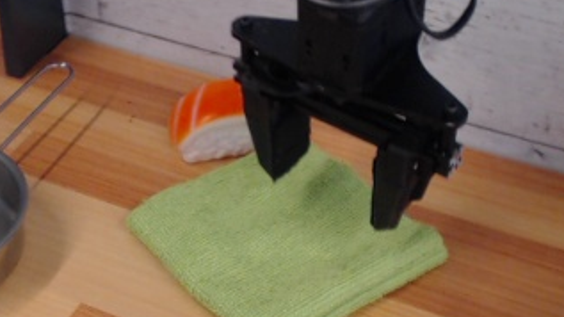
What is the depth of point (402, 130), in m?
0.407
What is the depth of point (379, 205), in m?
0.432
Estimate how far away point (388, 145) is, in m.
0.406
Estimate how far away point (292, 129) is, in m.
0.461
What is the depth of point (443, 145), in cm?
40.2
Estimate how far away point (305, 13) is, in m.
0.392
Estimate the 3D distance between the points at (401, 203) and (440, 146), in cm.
3.1
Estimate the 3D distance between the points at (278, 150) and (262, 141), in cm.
0.8
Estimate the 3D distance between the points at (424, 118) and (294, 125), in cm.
7.9
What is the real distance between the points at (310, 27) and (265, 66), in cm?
4.3
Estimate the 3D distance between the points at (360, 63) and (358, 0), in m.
0.030
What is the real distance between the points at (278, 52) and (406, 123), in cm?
5.8
